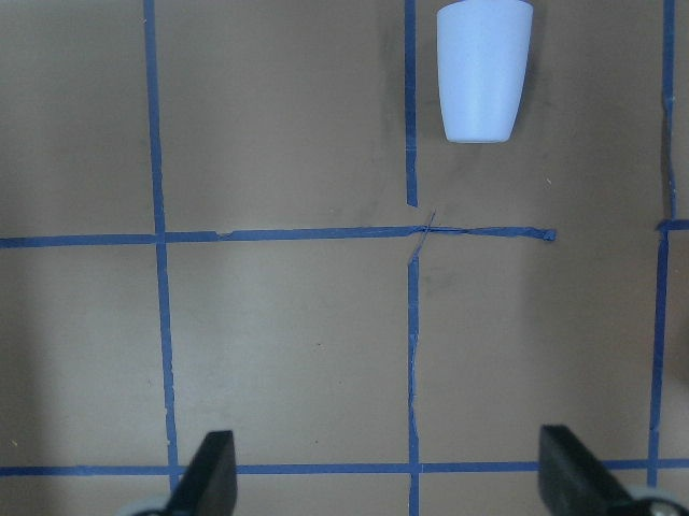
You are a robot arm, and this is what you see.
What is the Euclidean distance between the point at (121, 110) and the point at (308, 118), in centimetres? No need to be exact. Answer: Roughly 18 cm.
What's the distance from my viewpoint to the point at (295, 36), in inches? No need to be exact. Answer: Looks like 18 in.
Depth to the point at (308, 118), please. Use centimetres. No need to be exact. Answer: Around 46 cm.
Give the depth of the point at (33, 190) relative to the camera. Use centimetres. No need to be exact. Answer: I'd say 48 cm.
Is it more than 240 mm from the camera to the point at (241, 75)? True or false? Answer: True.
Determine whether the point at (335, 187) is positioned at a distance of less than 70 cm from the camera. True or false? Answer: True.
